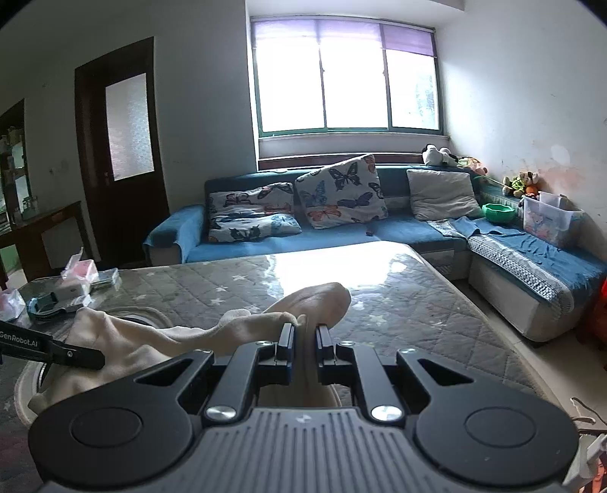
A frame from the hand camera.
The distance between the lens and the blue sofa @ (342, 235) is 1.69 metres.
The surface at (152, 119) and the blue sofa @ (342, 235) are 1.78 metres apart.
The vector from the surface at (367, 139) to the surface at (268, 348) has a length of 2.83 metres.
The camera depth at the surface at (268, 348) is 0.10 metres.
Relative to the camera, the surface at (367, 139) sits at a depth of 2.55 metres.
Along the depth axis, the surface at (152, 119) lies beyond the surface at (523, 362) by 1.59 metres.
